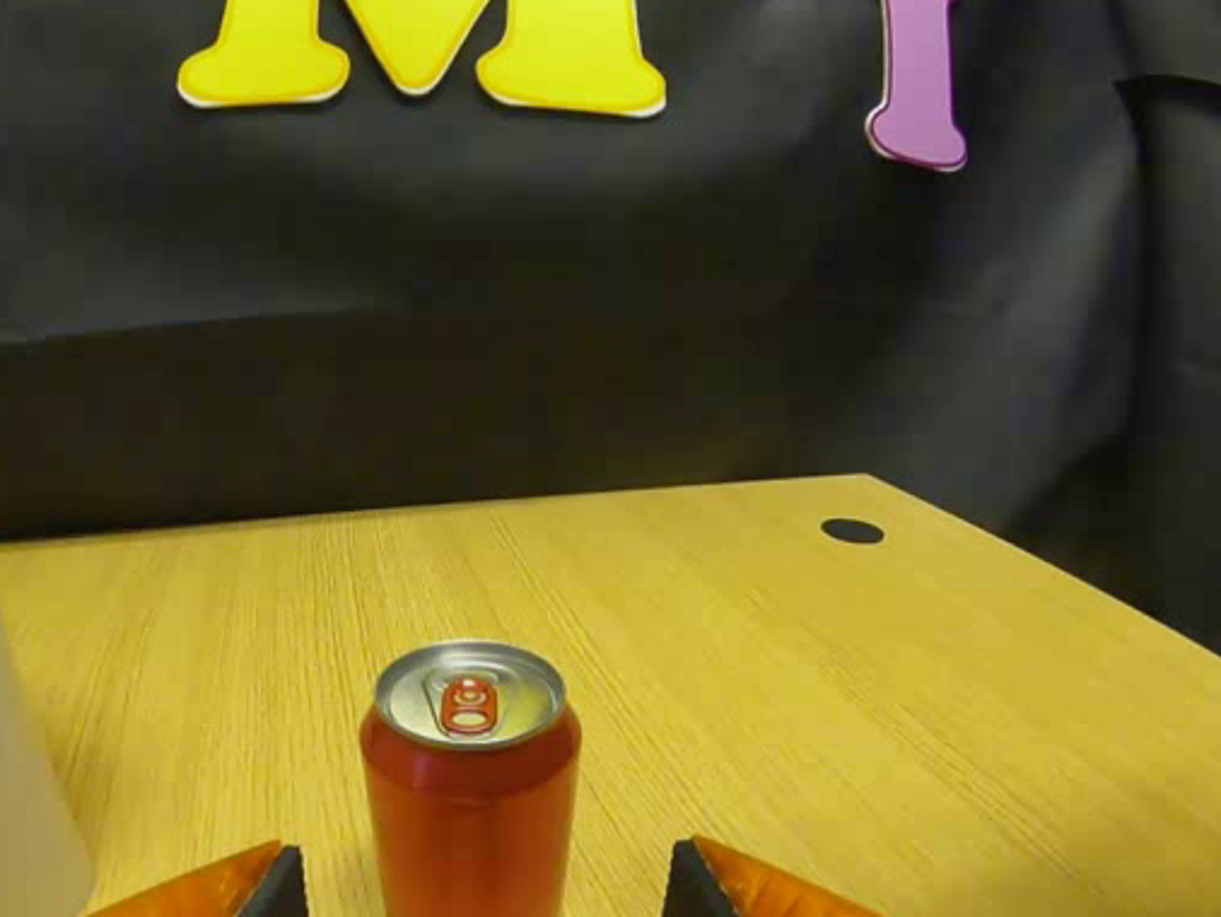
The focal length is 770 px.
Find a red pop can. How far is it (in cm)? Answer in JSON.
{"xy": [471, 739], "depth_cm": 18.4}
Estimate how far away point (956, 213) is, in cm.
58.7
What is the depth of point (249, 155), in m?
0.43
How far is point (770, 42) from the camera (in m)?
0.47
